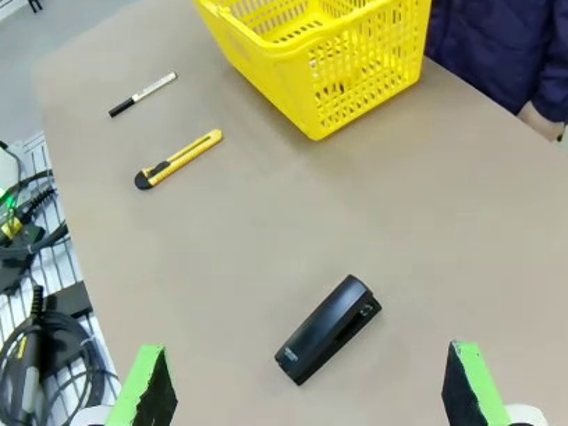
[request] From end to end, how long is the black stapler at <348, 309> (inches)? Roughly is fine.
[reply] 4
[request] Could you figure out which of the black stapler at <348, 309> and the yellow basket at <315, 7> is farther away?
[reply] yellow basket
